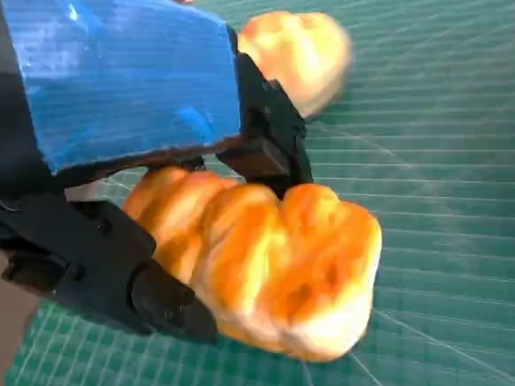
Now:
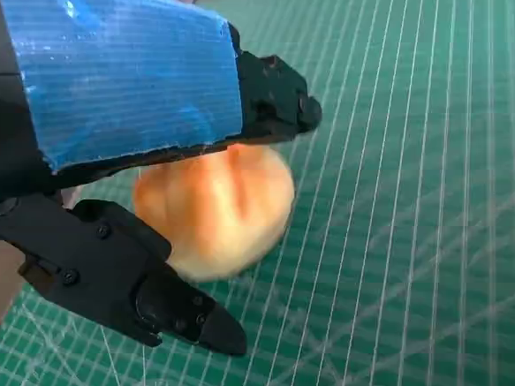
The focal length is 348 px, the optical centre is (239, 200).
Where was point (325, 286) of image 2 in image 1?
[375, 119]
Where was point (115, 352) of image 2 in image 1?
hidden
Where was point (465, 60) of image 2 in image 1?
out of view
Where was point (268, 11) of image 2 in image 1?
out of view
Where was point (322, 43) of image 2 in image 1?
out of view
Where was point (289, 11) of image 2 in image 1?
out of view
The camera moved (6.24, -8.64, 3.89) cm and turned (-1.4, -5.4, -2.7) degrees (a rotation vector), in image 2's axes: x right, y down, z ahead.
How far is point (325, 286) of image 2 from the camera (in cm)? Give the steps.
Match in image 1: (375, 119)
Lens distortion: small
With the camera's turn undone = (375, 119) rotated by (1.4, 5.4, 2.7) degrees = (419, 114)
Disparity in y = 114 - 286 = -172 px
Pixels from centre = 114 - 200 = -86 px
Depth = (focal length · move down - pixels from centre · move ahead) / disparity = (348 · (-8.64) - (-86) · 3.89) / (-172) = (-3006.72 - (-334.54)) / (-172) = -2672.18 / (-172) = 15.5 cm
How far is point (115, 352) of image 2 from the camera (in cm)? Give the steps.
Match in image 1: hidden, so can't triangulate
Depth by eye ≈ 16.9 cm
